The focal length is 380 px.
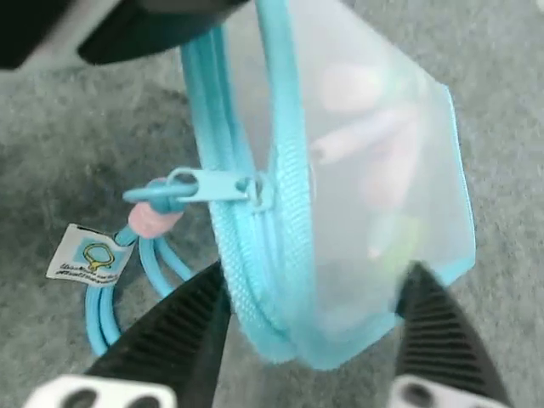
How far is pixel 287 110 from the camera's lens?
0.329ft

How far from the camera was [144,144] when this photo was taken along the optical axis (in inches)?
7.98

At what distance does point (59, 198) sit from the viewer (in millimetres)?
185

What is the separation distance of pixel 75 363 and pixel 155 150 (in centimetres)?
10.8

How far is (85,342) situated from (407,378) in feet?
0.508

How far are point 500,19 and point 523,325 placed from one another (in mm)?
253

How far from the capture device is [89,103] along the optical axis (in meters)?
0.197

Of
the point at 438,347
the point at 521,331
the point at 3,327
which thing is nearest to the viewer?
the point at 438,347

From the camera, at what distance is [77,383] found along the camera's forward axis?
70 millimetres

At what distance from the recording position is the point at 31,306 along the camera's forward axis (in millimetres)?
173

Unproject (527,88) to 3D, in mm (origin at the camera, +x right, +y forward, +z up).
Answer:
(212, 330, 99)

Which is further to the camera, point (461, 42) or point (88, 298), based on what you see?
point (461, 42)

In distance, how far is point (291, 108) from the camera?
0.101m

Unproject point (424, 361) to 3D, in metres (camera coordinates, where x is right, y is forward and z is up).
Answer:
(0.033, 0.087, -0.035)

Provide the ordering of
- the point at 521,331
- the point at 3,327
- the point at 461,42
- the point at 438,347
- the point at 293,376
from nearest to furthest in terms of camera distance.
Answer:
the point at 438,347, the point at 3,327, the point at 293,376, the point at 521,331, the point at 461,42

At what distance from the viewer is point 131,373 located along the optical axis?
0.253ft

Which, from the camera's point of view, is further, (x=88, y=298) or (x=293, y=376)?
(x=293, y=376)

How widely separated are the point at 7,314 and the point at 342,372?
17.1 cm

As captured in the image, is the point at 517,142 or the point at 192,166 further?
the point at 517,142

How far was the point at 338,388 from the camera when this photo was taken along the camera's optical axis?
0.711 ft

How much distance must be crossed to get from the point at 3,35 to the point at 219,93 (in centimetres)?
5.2

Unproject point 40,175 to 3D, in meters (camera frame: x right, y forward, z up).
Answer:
(-0.114, 0.183, 0.014)

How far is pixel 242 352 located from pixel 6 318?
11.0cm
